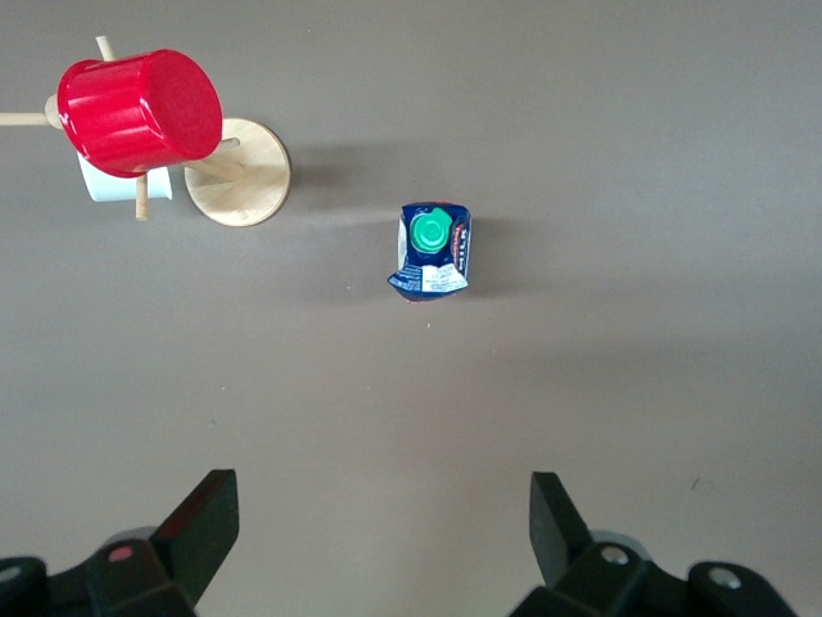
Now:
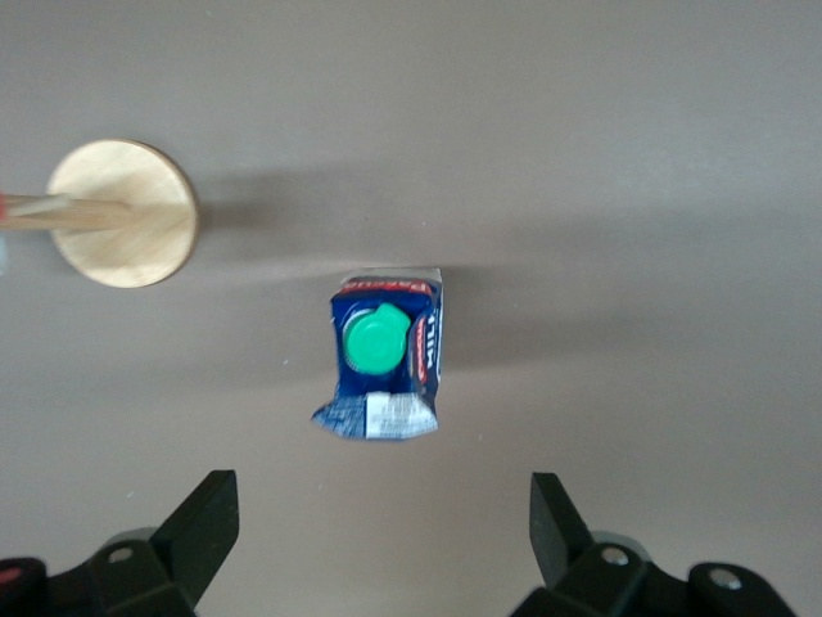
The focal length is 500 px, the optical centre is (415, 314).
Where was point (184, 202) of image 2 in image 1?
[282, 164]
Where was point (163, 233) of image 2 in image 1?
[266, 186]
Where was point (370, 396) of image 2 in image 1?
[425, 267]
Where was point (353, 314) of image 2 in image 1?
[416, 215]
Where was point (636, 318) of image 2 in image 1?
[614, 261]
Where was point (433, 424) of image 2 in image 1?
[465, 283]
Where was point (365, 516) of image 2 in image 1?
[402, 412]
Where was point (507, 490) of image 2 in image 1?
[513, 395]
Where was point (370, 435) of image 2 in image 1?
[424, 290]
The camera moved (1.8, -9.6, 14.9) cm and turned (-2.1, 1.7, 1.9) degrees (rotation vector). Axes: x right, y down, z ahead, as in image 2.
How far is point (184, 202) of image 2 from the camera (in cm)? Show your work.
Match in image 1: (282, 164)
Lens distortion: small
With the camera's turn undone = (282, 164) rotated by (2.1, -1.7, -1.9) degrees = (259, 147)
Disparity in x = 259 − 184 = 75 px
Pixels from centre = 259 − 415 = -156 px
Depth = (focal length × move right − pixels from centre × move ahead) / disparity = (500 × 1.8 − (-156) × 14.9) / 75 = (900 − (-2324.4)) / 75 = 3224.4 / 75 = 43.0 cm
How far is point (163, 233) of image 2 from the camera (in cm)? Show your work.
Match in image 1: (266, 186)
Lens distortion: small
With the camera's turn undone = (266, 186) rotated by (2.1, -1.7, -1.9) degrees = (244, 170)
Disparity in x = 244 − 163 = 81 px
Pixels from centre = 244 − 415 = -171 px
Depth = (focal length × move right − pixels from centre × move ahead) / disparity = (500 × 1.8 − (-171) × 14.9) / 81 = (900 − (-2547.9)) / 81 = 3447.9 / 81 = 42.6 cm
